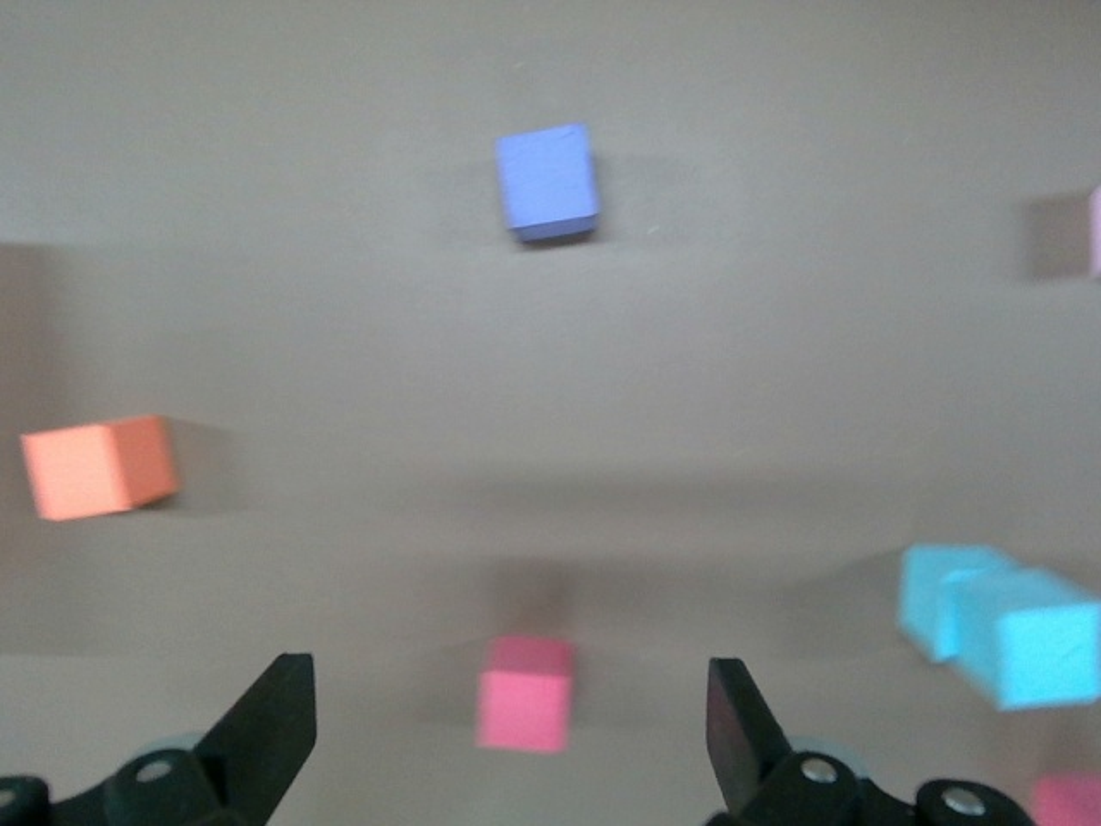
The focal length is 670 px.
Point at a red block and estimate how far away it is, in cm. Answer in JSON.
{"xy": [523, 692], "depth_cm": 47.7}
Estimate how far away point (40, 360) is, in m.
0.523
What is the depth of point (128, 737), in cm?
56.3
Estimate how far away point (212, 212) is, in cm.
50.2
